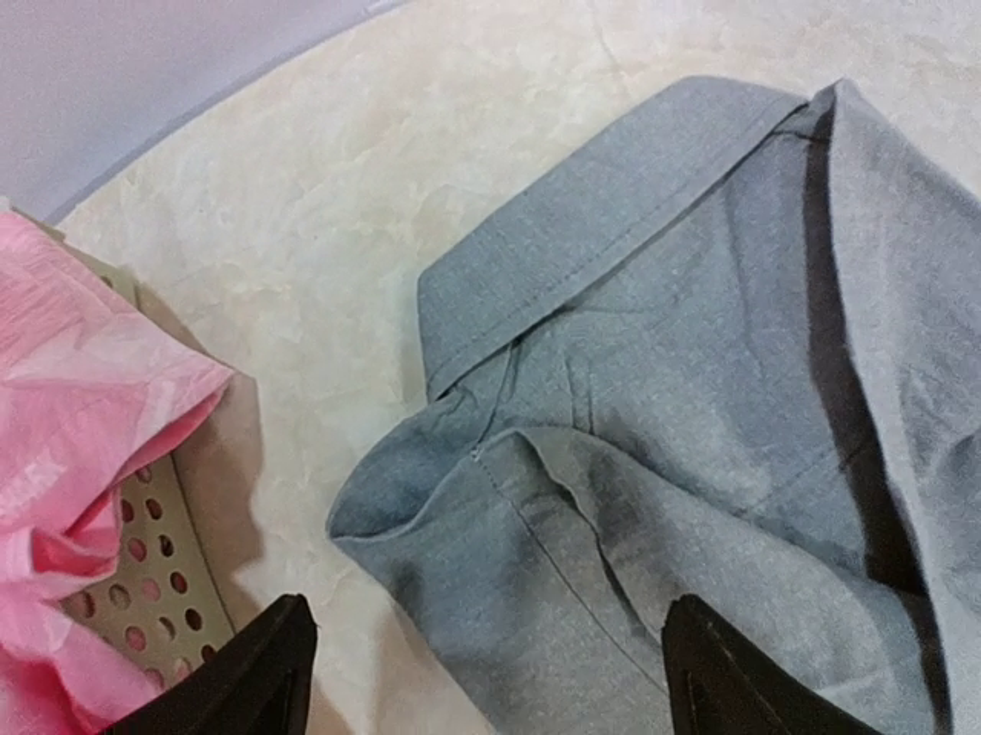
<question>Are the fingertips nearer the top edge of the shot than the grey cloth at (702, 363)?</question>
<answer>Nope.</answer>
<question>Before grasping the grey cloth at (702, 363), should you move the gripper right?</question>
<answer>Yep.</answer>
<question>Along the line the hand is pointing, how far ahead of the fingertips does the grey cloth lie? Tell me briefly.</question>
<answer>That'd be 7.3 centimeters.</answer>
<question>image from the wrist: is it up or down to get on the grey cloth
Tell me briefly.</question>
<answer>The answer is up.</answer>
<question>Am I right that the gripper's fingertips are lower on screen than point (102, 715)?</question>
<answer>Nope.</answer>
